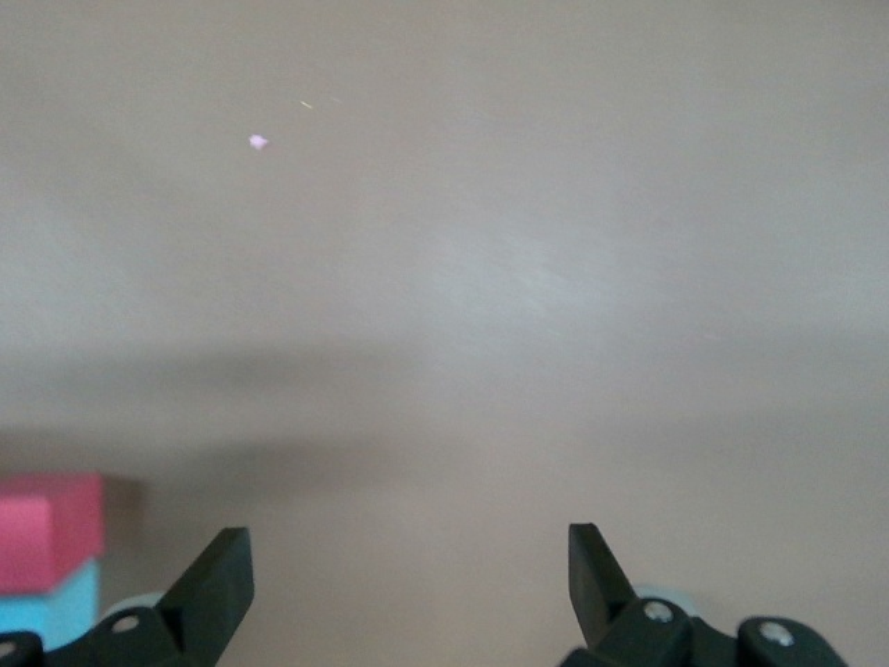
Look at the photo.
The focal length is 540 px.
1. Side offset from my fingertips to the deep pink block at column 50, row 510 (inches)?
left 9.6
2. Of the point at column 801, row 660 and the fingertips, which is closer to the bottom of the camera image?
the point at column 801, row 660
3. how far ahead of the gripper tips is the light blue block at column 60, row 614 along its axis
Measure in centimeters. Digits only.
18.0
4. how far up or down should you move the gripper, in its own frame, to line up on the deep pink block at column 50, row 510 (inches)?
down 2.9
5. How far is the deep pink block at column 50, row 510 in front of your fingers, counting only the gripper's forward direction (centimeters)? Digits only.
17.6
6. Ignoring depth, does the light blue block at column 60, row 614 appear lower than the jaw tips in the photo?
yes
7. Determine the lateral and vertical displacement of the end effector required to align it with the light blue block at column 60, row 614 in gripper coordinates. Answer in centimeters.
left 24.7, down 14.9
